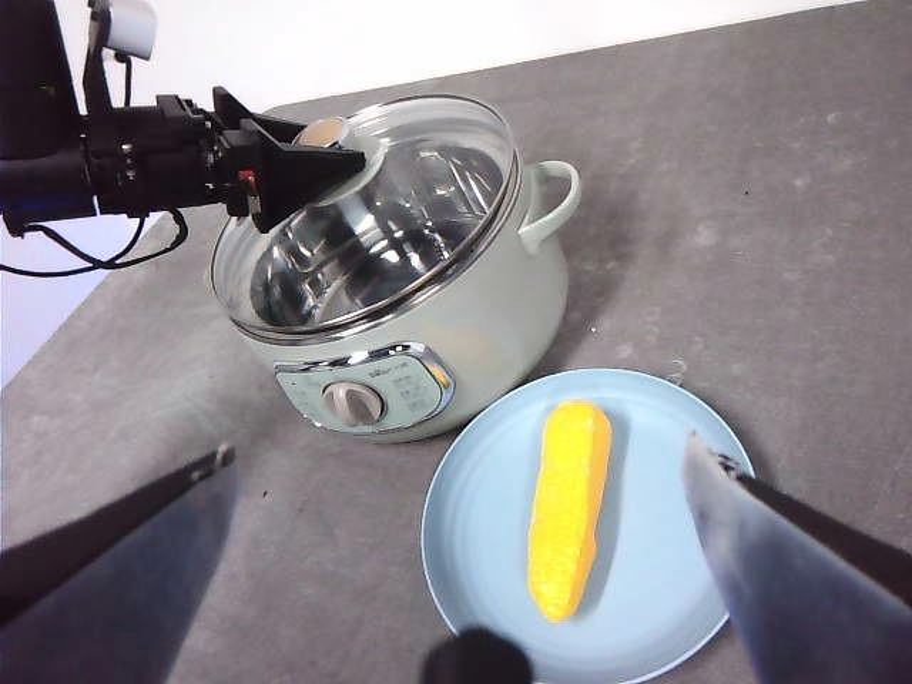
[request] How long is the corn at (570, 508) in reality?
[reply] 12.9 cm.
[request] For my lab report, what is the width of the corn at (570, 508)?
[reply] 3.7 cm.
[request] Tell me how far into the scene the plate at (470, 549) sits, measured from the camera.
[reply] 40.5 cm.
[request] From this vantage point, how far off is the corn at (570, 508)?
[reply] 36.3 cm.
